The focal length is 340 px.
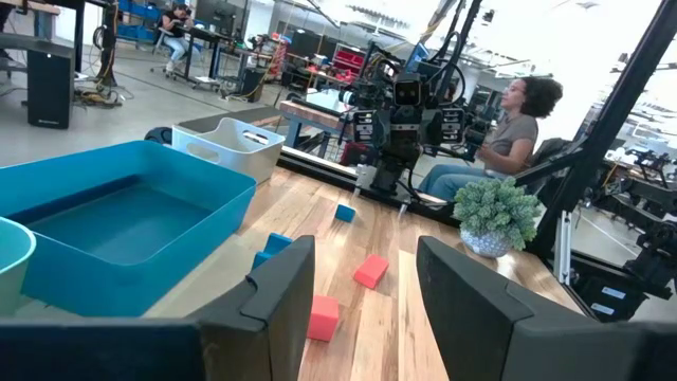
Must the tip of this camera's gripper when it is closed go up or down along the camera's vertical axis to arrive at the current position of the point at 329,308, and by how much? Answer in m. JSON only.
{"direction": "down", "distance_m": 0.091}

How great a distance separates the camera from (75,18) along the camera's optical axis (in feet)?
11.039

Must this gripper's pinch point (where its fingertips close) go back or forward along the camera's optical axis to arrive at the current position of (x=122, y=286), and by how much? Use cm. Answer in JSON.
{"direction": "forward", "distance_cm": 14.8}

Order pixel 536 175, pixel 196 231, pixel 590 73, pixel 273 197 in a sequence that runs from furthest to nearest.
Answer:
pixel 590 73
pixel 536 175
pixel 273 197
pixel 196 231

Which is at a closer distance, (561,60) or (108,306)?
(108,306)

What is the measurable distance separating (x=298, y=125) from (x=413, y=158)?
1.259 m

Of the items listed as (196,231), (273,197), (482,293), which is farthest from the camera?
(273,197)

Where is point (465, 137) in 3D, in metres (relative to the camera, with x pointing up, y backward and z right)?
(0.094, -0.566, 0.207)

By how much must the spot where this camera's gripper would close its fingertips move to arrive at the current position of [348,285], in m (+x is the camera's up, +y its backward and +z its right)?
(-0.095, -0.316, -0.001)

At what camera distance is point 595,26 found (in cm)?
365.9

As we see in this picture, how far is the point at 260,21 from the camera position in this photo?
435.5 centimetres

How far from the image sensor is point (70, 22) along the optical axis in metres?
3.381

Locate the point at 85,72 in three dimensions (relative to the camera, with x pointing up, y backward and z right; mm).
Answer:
(1338, -3746, -2826)

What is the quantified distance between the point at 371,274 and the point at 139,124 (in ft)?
12.018

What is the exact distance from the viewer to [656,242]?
73.1 centimetres

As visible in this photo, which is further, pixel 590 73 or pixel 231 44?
pixel 231 44

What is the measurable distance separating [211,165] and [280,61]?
4320 mm

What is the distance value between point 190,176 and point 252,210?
105 millimetres

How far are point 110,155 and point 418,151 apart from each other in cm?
53.7

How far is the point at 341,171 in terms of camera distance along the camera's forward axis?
833 mm

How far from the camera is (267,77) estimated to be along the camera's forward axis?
4.543m

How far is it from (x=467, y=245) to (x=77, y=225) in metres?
0.624

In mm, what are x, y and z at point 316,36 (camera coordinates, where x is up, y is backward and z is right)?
(1948, -4236, -298)

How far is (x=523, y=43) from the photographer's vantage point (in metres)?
3.910

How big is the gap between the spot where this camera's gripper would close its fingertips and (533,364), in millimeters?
61

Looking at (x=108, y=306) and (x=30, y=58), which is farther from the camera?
(x=30, y=58)

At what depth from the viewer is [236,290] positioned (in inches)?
2.76
